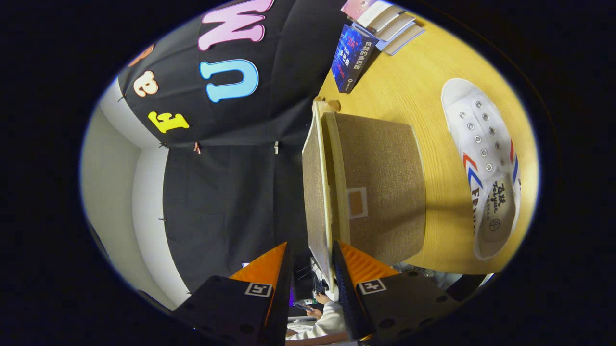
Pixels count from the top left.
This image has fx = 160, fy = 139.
Identify the one closer to the camera: the storage box at x=385, y=192 or the spot at pixel x=301, y=96.
Going with the storage box at x=385, y=192.
Tell me how far into the scene the spot at pixel x=329, y=154 sits, measured from the camera.
I'd say 16.4 cm.
The yellow wooden desk at x=414, y=91 vs the spot at pixel x=261, y=148: is the first one farther from the camera? Yes or no?
no
How far back from the lens is the spot at pixel x=244, y=143?
Depth: 116.9 cm.
Pick the nearer of the spot at pixel x=204, y=84 and the spot at pixel x=301, y=266.
The spot at pixel x=204, y=84.
Depth to the spot at pixel x=424, y=82, please.
Around 17.4 cm.
How far apart, point to point, are the yellow wooden desk at x=414, y=91 and the storage box at x=385, y=192?
Roughly 23.8 cm in a straight line.
